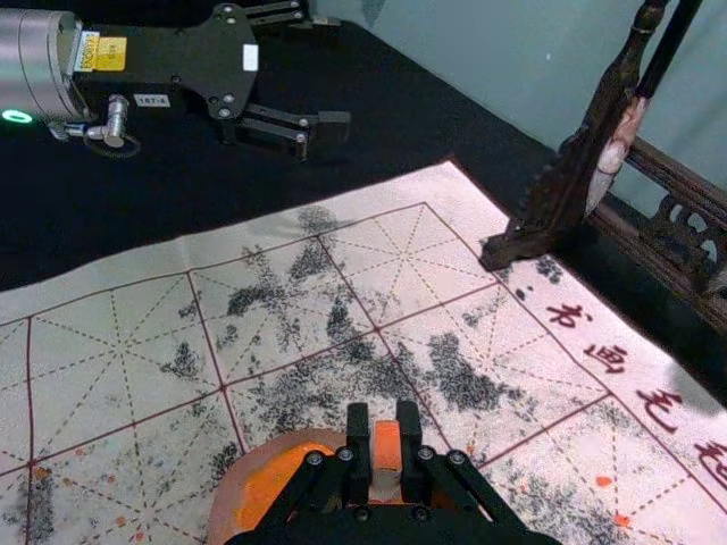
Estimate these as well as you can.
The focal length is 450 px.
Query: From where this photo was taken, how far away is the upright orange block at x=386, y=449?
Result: Depth: 14.8 centimetres.
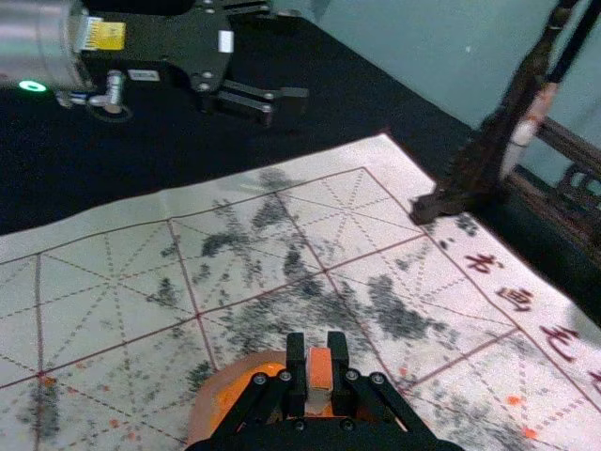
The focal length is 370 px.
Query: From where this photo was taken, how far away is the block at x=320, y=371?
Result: Depth: 14.7 centimetres.
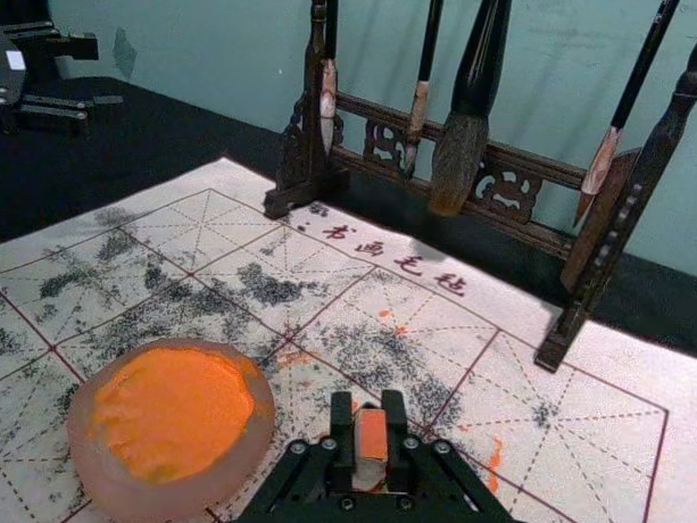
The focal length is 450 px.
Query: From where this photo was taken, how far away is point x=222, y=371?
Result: Depth: 23.8 centimetres.
